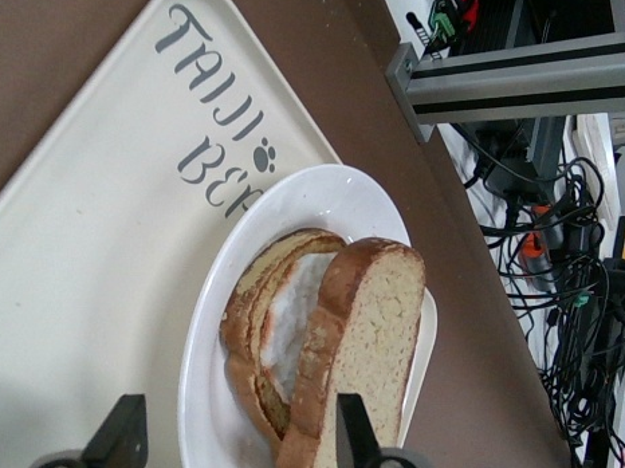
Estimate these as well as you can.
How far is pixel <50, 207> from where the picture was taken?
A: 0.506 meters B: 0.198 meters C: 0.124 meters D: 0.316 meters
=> B
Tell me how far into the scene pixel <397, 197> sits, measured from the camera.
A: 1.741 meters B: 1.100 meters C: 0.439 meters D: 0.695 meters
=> C
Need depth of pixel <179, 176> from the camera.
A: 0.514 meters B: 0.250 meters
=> B
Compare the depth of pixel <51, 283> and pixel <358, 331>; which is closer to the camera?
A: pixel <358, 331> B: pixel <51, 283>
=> B
